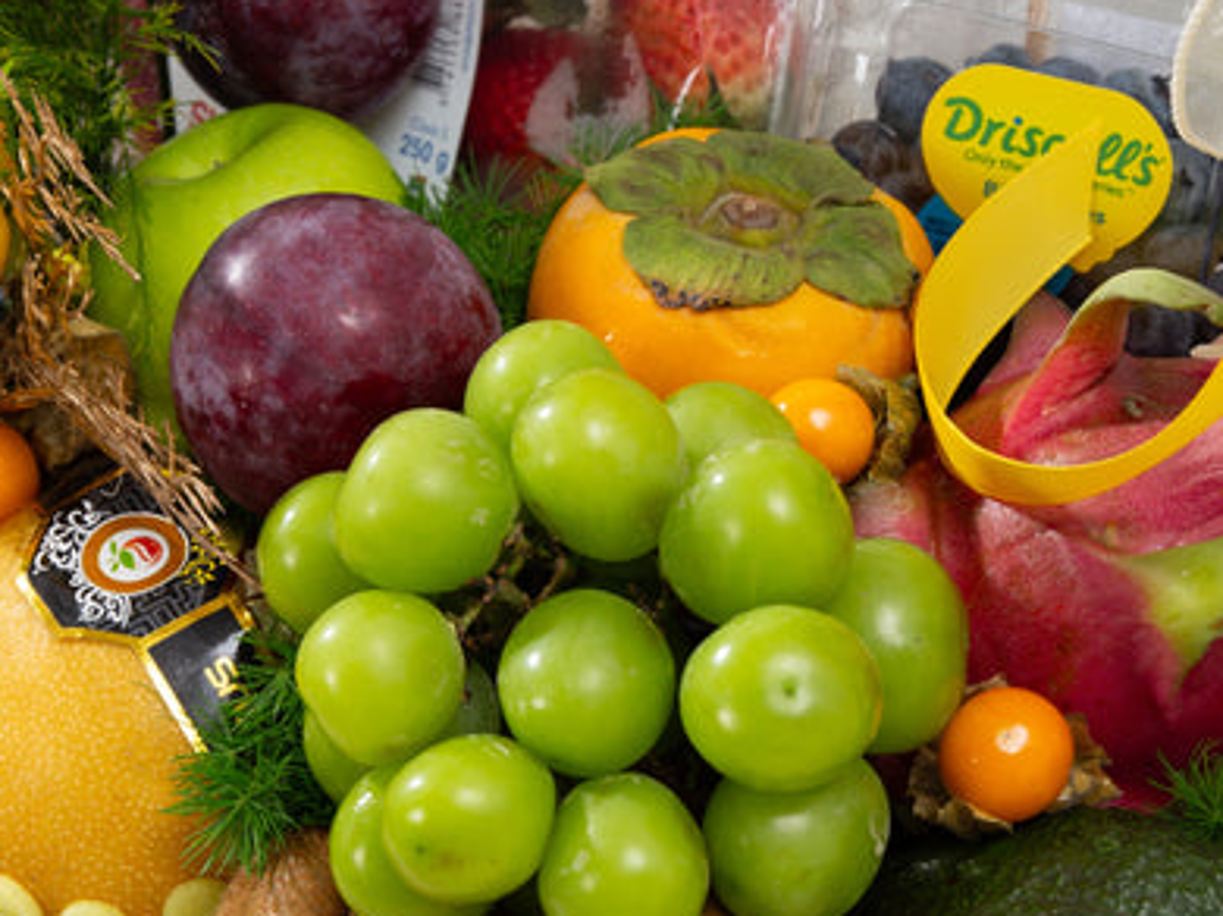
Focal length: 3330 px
Tell me the distance from the viewpoint to the orange persimmon at (713, 330). 600mm
Tell me the depth offset from point (1030, 785) to point (377, 1). 135mm
Checking: how far is the pink dragon fruit at (1202, 519) from my camera right now? 557mm
Need depth of point (268, 418) from the camera. 570mm
How far is the orange persimmon at (713, 330) to the pink dragon fruit at (1202, 519)? 96mm
